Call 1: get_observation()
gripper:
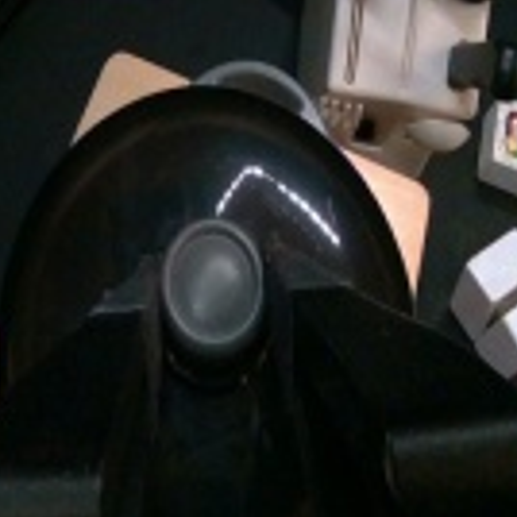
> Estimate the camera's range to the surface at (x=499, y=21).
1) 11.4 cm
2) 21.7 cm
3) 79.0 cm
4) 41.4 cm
4
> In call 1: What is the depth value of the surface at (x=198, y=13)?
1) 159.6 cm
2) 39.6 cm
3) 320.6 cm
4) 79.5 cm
2
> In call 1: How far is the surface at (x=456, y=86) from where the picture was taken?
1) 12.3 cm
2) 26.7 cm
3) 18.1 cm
2
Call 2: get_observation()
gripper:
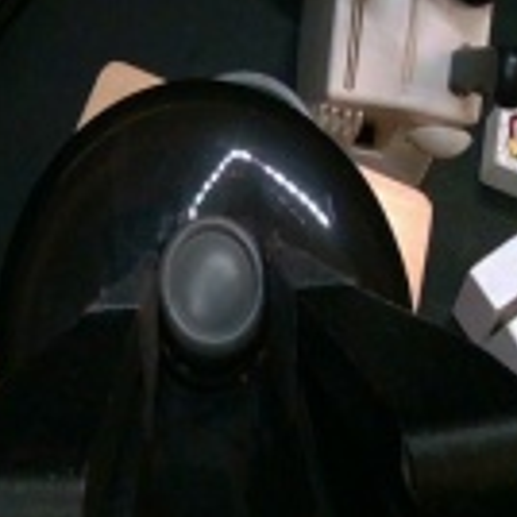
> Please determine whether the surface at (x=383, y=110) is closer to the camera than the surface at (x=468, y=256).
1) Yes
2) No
1
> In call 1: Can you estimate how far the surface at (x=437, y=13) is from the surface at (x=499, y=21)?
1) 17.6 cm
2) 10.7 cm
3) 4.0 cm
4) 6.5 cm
1
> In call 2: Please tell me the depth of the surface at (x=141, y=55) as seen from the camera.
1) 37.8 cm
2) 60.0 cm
1
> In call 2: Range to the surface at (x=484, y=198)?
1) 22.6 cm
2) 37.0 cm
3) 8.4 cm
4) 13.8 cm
2
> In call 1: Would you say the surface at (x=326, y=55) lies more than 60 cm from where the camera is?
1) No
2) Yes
1
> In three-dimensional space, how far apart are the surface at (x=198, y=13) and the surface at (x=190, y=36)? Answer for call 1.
1.5 cm.
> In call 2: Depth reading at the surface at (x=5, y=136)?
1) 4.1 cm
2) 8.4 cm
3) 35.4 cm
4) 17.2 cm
3
